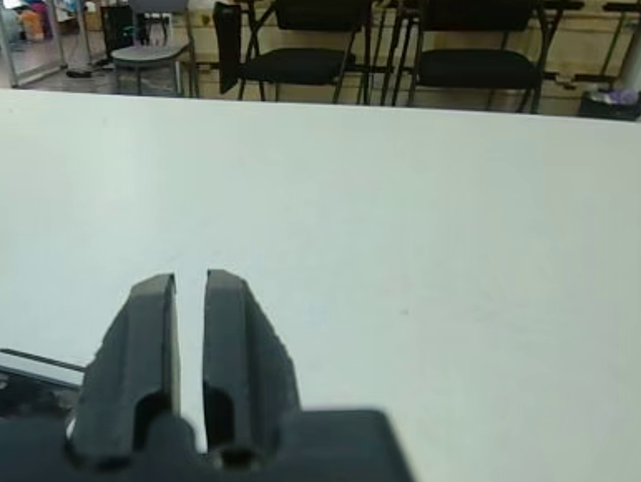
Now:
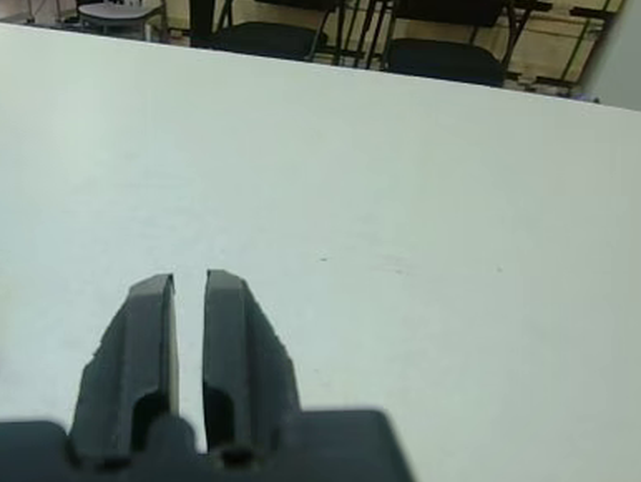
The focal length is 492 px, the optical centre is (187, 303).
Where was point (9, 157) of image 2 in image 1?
[102, 237]
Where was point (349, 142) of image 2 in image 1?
[409, 193]
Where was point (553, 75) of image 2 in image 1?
[592, 72]
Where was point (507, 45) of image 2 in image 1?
[541, 47]
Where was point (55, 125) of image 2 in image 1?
[134, 200]
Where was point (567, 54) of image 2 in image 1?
[604, 49]
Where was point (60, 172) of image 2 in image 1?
[150, 249]
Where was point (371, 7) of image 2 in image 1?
[397, 23]
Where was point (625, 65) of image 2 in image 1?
out of view
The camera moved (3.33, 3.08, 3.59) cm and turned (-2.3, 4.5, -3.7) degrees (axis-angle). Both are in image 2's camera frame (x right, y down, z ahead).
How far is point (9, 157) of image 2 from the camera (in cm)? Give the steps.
Same point in image 1: (102, 237)
Lens distortion: small
Corrected for the turn = (102, 237) rotated by (2.3, -4.5, 3.7) degrees = (66, 209)
Parallax in x = 66 - 9 = 57 px
Pixels from centre = 66 - 187 = -121 px
Depth = (focal length * move right - pixels from centre * move ahead) / parallax = (492 * 3.33 - (-121) * 3.59) / 57 = (1638.36 - (-434.39)) / 57 = 2072.75 / 57 = 36.4 cm
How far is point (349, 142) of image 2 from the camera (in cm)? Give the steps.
Same point in image 1: (409, 193)
Lens distortion: small
Corrected for the turn = (409, 193) rotated by (2.3, -4.5, 3.7) degrees = (373, 189)
Parallax in y = 189 - 142 = 47 px
Pixels from centre = 189 - 303 = -114 px
Depth = (focal length * move down - pixels from centre * move ahead) / parallax = (492 * 3.08 - (-114) * 3.59) / 47 = (1515.36 - (-409.26)) / 47 = 1924.62 / 47 = 40.9 cm
